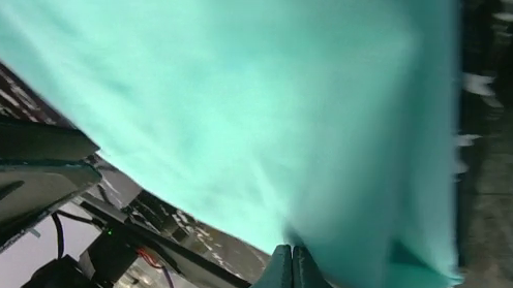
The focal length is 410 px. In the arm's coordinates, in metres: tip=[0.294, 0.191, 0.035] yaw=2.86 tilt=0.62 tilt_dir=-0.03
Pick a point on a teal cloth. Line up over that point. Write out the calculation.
Teal cloth: at (270, 88)
Spot straight below the gripper: (305, 234)
Error right in the image ≈ -0.016 m
Error up in the image ≈ 0.060 m
Image right, in the arm's axes = (cos(yaw), sin(yaw)) = (cos(2.86), sin(2.86)) = (-0.961, 0.278)
Image up, in the arm's axes = (-sin(yaw), cos(yaw)) = (-0.278, -0.961)
Move = error right × image right + error up × image up = -0.016 × (-0.961, 0.278) + 0.060 × (-0.278, -0.961) = (-0.001, -0.062) m
New position = tip + move = (0.294, 0.191) + (-0.001, -0.062) = (0.293, 0.129) m
Distance to move = √((-0.001)² + (-0.062)²) = 0.062 m
Already lined up (within 0.02 m)? 0.062 ≥ 0.02, so no
